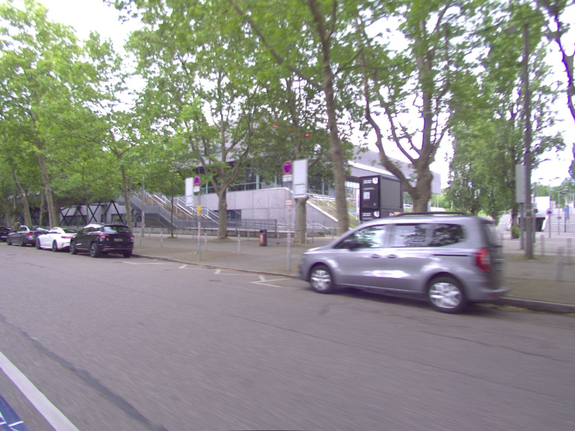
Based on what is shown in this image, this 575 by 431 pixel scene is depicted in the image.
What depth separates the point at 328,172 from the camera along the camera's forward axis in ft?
37.9

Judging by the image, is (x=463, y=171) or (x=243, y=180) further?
(x=463, y=171)

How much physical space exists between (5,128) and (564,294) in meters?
39.4

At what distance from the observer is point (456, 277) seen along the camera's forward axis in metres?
6.65

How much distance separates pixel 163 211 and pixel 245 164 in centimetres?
2226

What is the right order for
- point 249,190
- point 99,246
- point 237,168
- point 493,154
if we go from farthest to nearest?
1. point 249,190
2. point 493,154
3. point 237,168
4. point 99,246

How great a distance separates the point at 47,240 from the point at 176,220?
69.3ft

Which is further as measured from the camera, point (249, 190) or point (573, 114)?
point (249, 190)

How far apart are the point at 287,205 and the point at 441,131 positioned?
31.2 meters

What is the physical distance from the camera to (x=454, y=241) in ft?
22.0

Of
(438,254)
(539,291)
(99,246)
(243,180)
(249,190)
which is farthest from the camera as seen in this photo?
(249,190)

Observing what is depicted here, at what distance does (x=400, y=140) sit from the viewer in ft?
59.6

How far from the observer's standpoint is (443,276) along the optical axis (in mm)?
6662

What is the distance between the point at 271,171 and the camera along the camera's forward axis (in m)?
27.0

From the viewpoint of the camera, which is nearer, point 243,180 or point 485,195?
point 243,180

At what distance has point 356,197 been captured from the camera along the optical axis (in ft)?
186

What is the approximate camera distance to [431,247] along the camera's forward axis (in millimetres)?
6866

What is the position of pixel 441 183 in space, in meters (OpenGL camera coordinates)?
(23.91, 4.89, -56.98)

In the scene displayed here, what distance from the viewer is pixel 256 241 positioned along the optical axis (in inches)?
1042

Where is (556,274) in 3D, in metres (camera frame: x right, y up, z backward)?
(7.56, -1.63, -10.49)

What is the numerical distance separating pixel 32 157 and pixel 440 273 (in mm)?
36277

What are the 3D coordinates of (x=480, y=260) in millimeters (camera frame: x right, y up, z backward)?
(3308, -752, -6329)

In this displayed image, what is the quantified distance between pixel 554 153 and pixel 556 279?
29237mm
